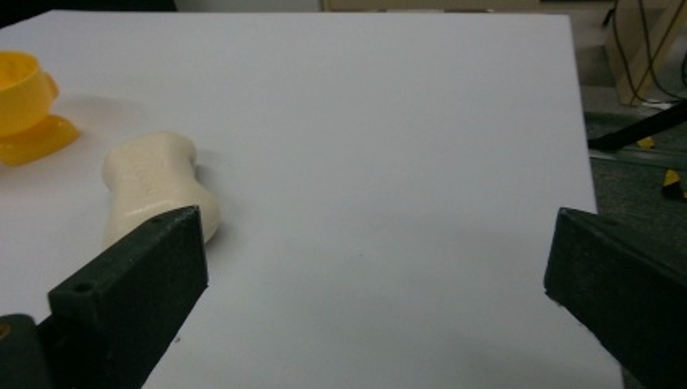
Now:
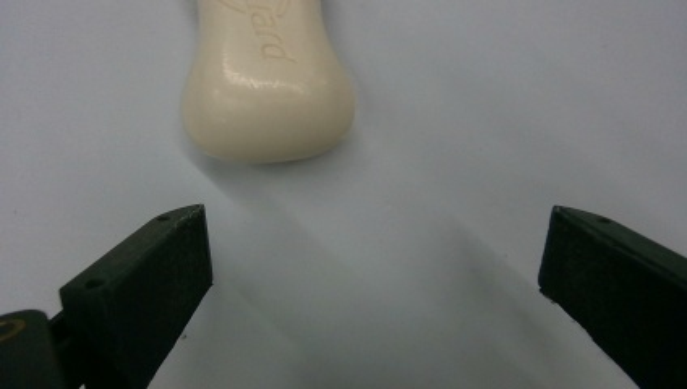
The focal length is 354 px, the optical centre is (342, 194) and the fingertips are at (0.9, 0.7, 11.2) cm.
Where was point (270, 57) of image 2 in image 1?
[151, 194]
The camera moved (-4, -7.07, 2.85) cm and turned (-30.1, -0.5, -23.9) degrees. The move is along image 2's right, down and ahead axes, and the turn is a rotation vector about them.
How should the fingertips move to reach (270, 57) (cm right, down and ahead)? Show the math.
Match in image 1: (151, 194)
Lens distortion: small
Corrected for the turn = (151, 194) rotated by (30.1, 0.5, 23.9) degrees = (177, -108)
Shift in y = -108 - 57 = -165 px
Pixels from centre = -108 - 194 = -302 px
Depth = (focal length × move down - pixels from centre × move ahead) / shift = (354 × (-7.07) - (-302) × 2.85) / (-165) = (-2502.78 - (-860.7)) / (-165) = -1642.08 / (-165) = 10.0 cm
Right of the camera = (x - centre x) × depth / focal length = (270 - 342) × 10.0 / 354 = -2.0 cm
Down from the camera = (y - centre y) × depth / focal length = (57 - 194) × 10.0 / 354 = -3.9 cm
From the fingertips = (right, down, depth) - fingertips = (-2.0, -3.9, 10.0) - (0.9, 0.7, 11.2) = (-2.9, -4.6, -1.2) cm
Between the fingers? no
